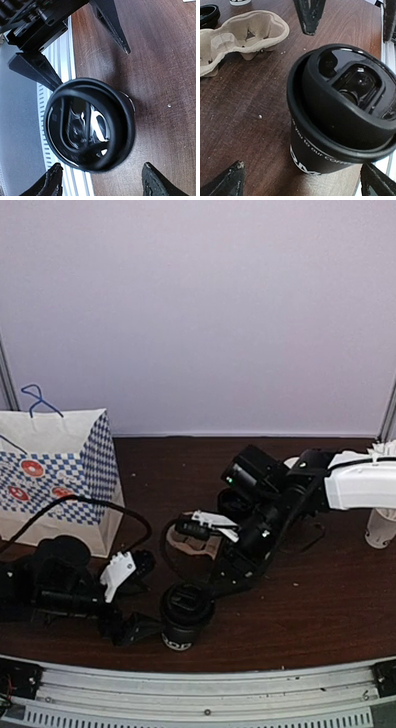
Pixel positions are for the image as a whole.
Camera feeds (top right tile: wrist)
Operator: wrist view, fingers at the two-pocket cardboard carrier at pixel column 222, row 39, up or down?
Robot: Up, in its own frame.
Operator: The two-pocket cardboard carrier at pixel column 222, row 39 sits on which side of the fingers, left or right?
Robot: Pretty sure it's left.
Operator: Would the gripper still be short of the two-pocket cardboard carrier at pixel column 222, row 39 after advancing 68 millimeters in the direction it points?
Robot: yes
